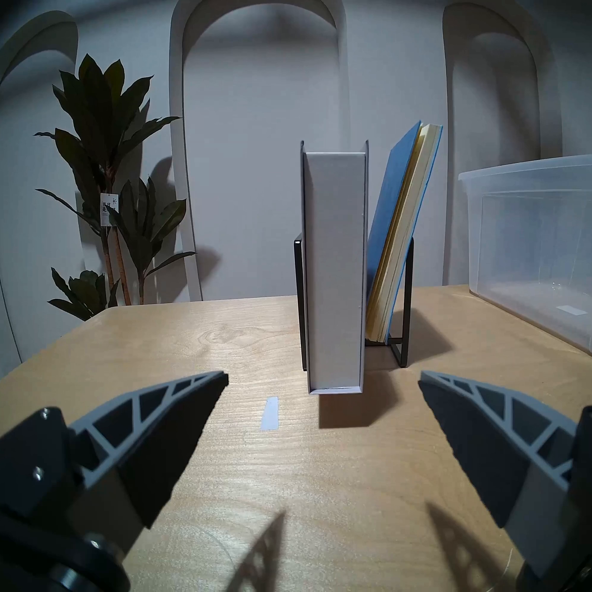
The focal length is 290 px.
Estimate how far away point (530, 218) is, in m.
0.372
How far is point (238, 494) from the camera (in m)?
0.163
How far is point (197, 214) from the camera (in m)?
1.438
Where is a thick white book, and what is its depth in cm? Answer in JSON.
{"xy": [334, 177], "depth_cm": 17.4}
